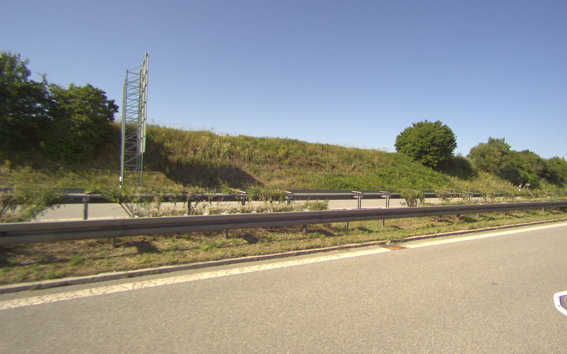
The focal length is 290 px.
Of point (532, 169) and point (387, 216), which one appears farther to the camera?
point (532, 169)

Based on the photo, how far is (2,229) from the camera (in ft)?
13.5

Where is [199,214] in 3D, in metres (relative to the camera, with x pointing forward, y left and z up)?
(5.71, 1.65, -0.71)

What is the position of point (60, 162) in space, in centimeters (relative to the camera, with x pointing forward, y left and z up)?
(1909, 1450, 93)

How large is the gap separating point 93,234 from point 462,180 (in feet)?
160

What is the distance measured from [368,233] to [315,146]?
85.3ft

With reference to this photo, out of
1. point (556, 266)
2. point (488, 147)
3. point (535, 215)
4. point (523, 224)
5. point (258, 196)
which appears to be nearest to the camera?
point (556, 266)

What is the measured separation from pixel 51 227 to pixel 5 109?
19909 millimetres

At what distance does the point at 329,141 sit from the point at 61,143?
2553cm

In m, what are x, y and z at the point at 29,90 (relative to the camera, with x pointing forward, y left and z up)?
(18.38, 15.88, 5.18)

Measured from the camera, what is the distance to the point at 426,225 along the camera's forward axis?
350 inches

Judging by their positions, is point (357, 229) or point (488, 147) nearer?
point (357, 229)

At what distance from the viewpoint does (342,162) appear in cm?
3319

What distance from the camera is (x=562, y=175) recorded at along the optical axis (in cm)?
6848

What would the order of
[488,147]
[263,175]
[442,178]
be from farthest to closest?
[488,147] > [442,178] > [263,175]

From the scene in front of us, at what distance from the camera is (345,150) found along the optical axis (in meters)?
34.9

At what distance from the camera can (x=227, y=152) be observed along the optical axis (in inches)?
1036

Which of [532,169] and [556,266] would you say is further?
[532,169]

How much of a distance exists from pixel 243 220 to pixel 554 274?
5.55 metres

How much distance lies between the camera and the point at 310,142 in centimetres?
3369

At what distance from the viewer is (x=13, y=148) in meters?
18.7

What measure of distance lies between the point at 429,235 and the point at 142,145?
52.4ft

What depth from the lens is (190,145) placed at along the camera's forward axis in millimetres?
24890
